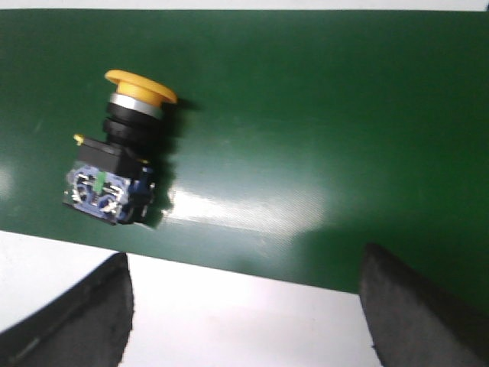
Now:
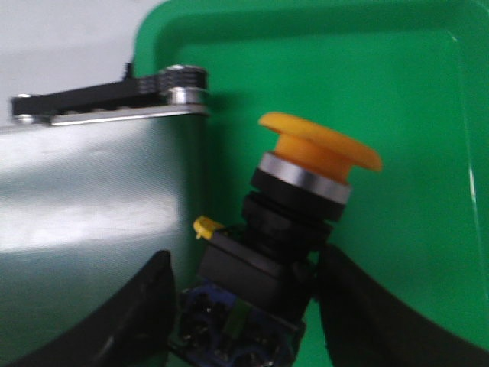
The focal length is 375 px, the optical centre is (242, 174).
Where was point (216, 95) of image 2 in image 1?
out of view
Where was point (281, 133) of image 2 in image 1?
moved
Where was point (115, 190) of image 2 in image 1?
out of view
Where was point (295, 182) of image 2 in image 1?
moved
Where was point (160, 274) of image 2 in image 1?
on the gripper
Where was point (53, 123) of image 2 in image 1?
out of view
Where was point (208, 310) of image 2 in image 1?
moved
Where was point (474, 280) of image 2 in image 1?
out of view
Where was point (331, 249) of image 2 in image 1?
on the gripper
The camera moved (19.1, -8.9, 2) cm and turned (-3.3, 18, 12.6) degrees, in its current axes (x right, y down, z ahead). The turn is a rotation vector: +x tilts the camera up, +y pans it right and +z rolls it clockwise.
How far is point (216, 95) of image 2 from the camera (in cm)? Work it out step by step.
Match in image 1: out of view, so can't triangulate
Estimated depth ≈ 27.3 cm
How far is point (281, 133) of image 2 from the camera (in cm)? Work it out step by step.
Match in image 1: it moved, so can't triangulate
Estimated depth ≈ 11.5 cm
